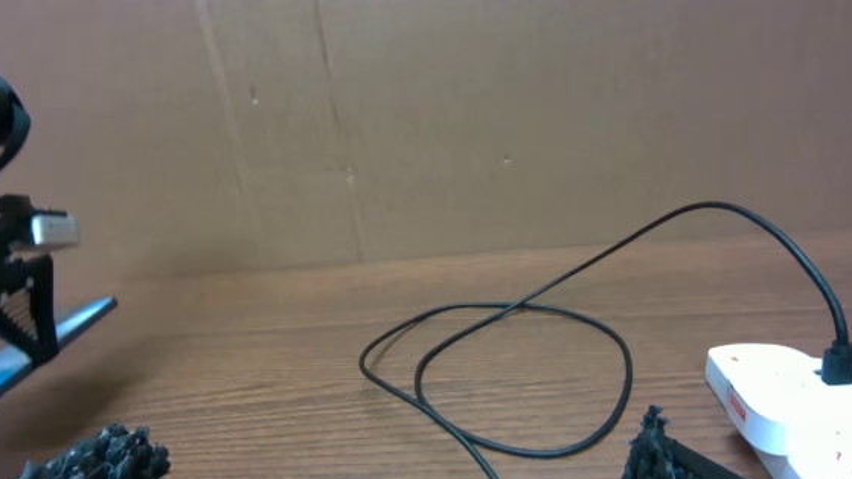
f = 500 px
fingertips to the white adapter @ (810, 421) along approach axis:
12.9 cm
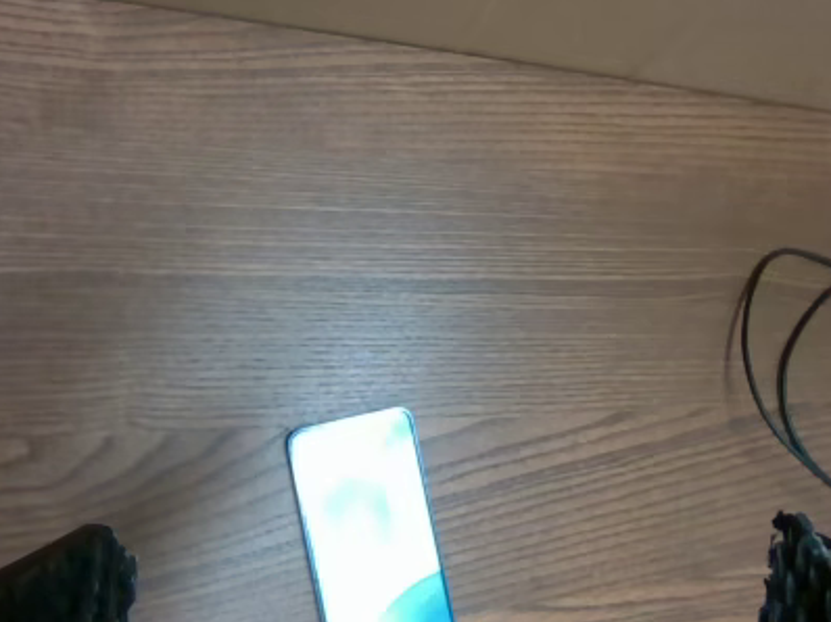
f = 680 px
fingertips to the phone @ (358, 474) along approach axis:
24.8 cm
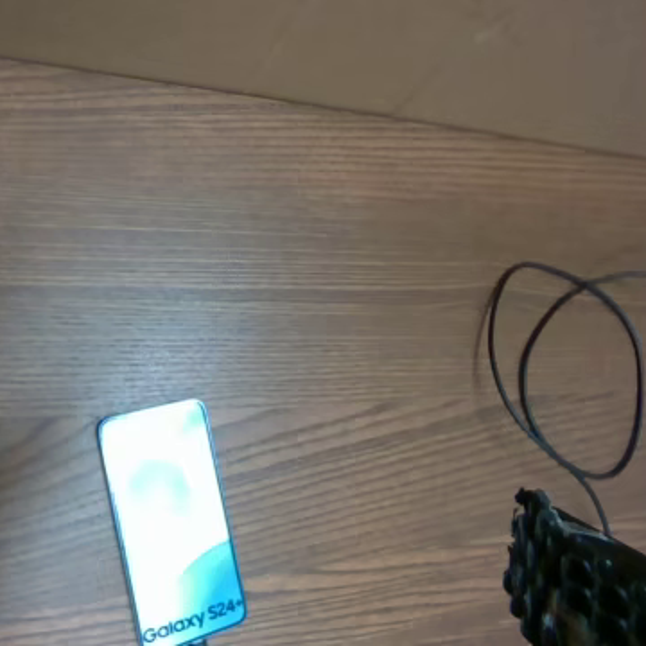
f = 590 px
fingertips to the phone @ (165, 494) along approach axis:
23.5 cm
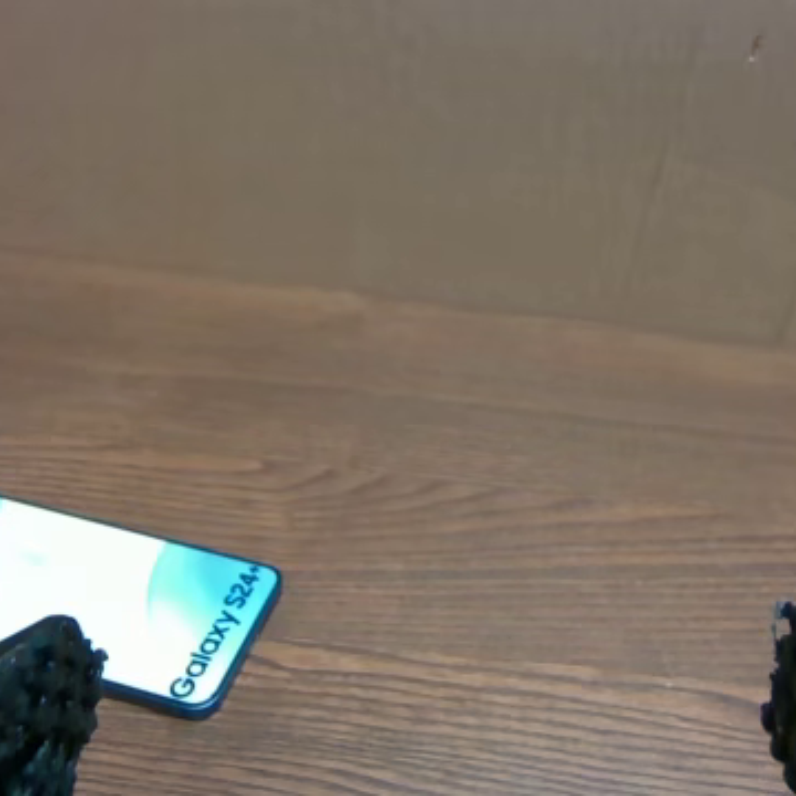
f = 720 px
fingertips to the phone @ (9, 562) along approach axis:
17.0 cm
